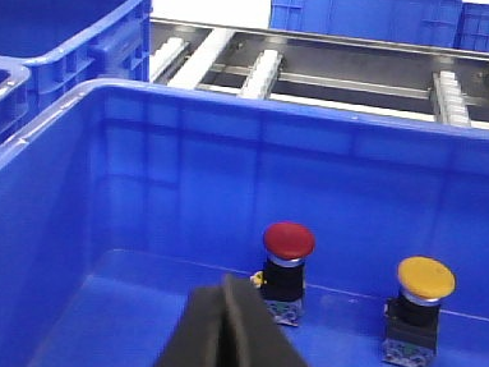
The red button at (287, 239) stays where it is. Does the box at (18, 310) need to move up or down in the image to get there?
Answer: up
Across the image, toward the red button at (287, 239), which way does the yellow button at (427, 278) need to go? Left or right?
Answer: left
To get the box at (18, 310) over to the yellow button at (427, 278), would it have to go right or left in the image?
Answer: right
